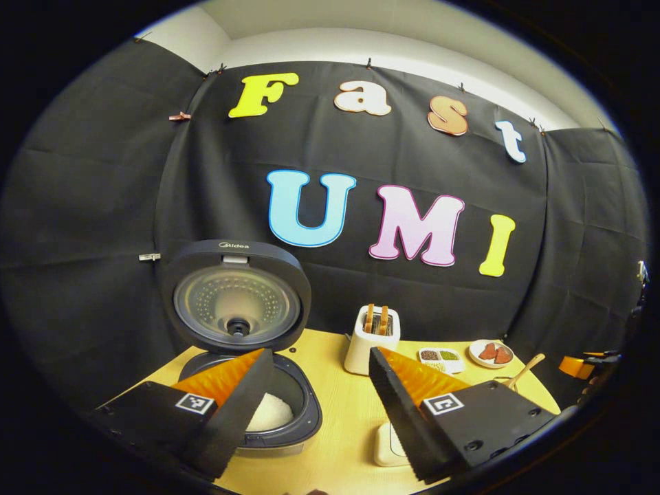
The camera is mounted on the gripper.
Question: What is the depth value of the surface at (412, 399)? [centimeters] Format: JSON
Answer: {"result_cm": 7.2}

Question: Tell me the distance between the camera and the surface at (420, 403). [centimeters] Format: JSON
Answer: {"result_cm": 6.7}

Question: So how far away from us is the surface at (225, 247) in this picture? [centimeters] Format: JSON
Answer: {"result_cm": 24.0}

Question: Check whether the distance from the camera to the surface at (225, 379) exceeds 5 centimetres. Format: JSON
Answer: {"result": true}

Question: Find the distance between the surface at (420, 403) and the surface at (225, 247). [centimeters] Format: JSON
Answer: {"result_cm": 25.1}

